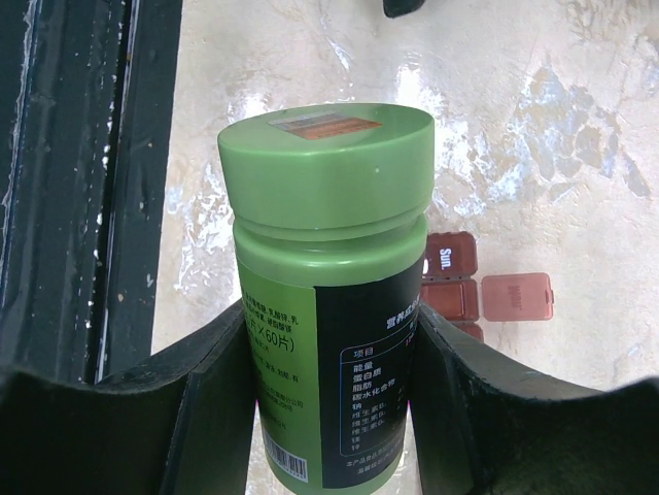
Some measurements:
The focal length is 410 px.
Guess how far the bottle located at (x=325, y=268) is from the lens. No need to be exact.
8 centimetres

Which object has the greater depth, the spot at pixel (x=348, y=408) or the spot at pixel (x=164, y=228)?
the spot at pixel (x=164, y=228)

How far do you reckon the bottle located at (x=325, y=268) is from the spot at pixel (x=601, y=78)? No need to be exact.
31 centimetres

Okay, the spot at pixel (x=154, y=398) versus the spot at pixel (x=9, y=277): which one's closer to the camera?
the spot at pixel (x=154, y=398)

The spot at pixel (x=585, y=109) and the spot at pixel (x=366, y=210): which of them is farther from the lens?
the spot at pixel (x=585, y=109)

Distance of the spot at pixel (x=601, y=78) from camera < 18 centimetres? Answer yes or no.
no

